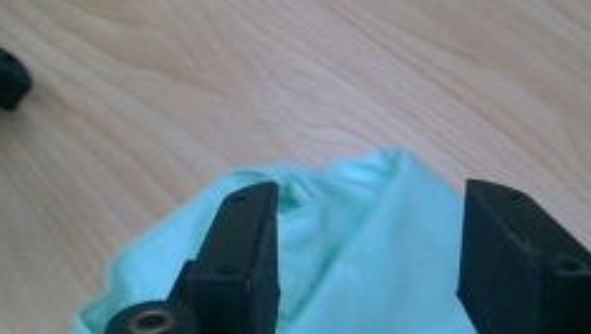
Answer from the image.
The point at (x=385, y=175) lies at roughly 20.2 centimetres from the camera.
The vector from the point at (x=385, y=175) to the point at (x=238, y=140) has a length of 5.8 centimetres.
In this image, the depth of the point at (x=291, y=97) is roughly 22.5 centimetres.
The point at (x=428, y=84) has a depth from the camera of 22.8 centimetres.
Looking through the camera, the point at (x=503, y=178) is about 20.2 centimetres away.
